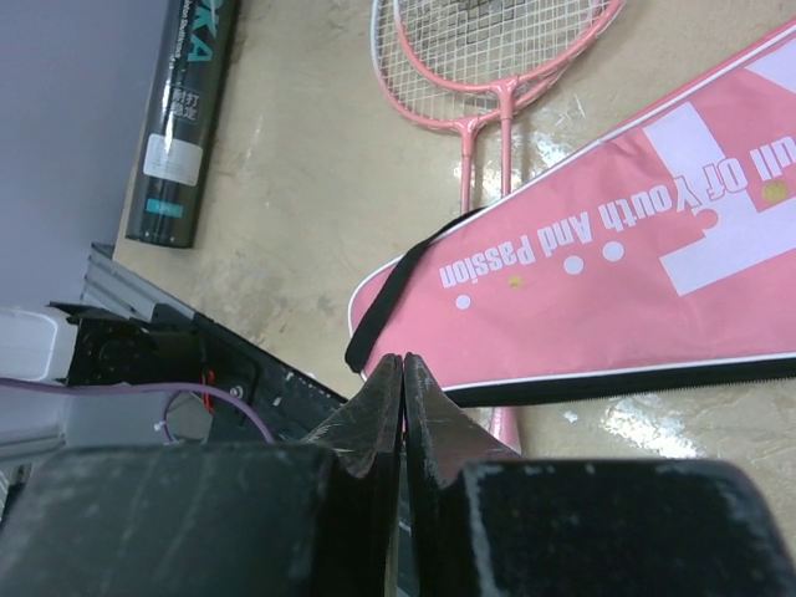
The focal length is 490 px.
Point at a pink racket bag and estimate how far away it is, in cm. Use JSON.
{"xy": [634, 270], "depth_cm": 28.7}
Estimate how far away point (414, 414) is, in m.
0.096
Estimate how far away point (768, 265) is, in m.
0.260
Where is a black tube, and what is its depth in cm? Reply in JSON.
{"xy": [200, 25], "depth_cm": 52.8}
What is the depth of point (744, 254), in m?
0.265
